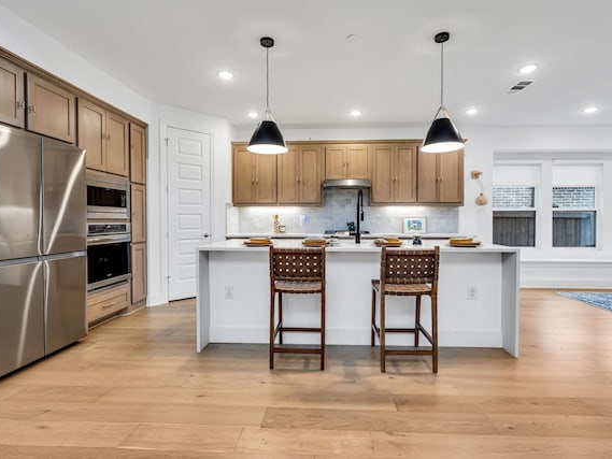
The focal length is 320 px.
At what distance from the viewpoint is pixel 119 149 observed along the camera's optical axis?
382 centimetres

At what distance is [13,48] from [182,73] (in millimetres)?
1329

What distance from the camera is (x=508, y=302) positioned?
8.70 feet

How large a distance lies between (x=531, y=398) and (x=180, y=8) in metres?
3.61

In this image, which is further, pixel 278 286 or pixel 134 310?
pixel 134 310

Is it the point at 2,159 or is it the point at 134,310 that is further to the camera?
the point at 134,310

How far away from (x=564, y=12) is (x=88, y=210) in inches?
174

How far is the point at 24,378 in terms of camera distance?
7.76 ft

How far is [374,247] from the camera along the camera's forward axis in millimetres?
2647

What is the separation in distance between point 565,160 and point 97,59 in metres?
6.94

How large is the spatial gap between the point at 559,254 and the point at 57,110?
7.33 m

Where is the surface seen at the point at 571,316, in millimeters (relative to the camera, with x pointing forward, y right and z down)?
(3631, 3140, 1029)

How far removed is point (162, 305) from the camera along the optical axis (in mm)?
4318

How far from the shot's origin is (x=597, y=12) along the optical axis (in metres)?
2.27

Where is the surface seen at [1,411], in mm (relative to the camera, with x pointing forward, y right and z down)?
(1969, -1796, 1076)

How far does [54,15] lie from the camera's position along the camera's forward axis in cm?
256

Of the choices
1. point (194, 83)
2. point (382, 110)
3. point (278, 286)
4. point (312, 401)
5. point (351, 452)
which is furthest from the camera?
point (382, 110)

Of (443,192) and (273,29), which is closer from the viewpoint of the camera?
(273,29)

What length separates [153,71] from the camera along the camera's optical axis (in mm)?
3431

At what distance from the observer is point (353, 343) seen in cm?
284

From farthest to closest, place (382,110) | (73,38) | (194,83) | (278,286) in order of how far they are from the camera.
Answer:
(382,110) → (194,83) → (73,38) → (278,286)

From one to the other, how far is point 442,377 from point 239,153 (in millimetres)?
4295

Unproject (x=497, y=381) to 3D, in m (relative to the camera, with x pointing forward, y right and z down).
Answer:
(2.19, 1.35, 1.07)
